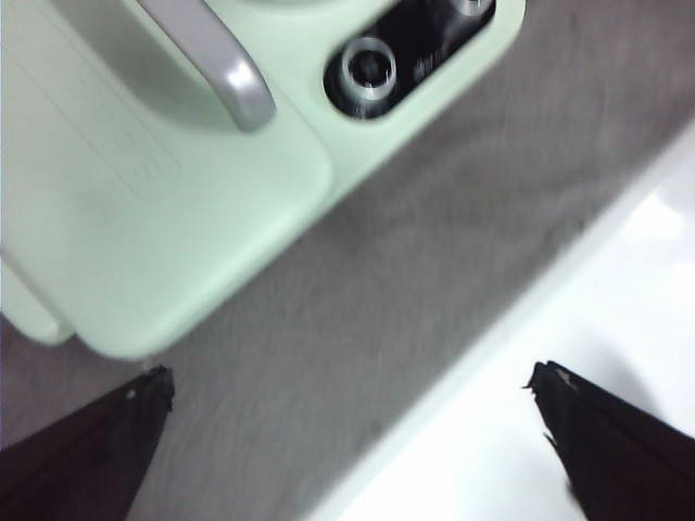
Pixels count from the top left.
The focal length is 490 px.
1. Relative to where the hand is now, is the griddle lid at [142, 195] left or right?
Left
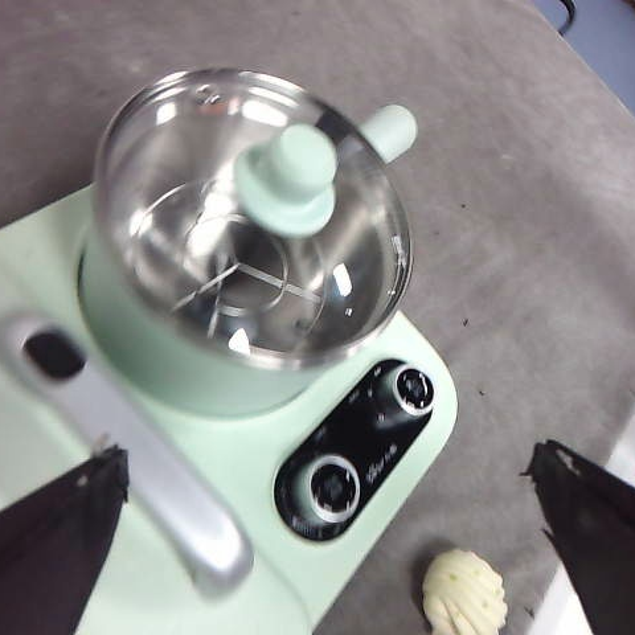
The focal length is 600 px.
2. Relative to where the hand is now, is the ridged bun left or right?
Right
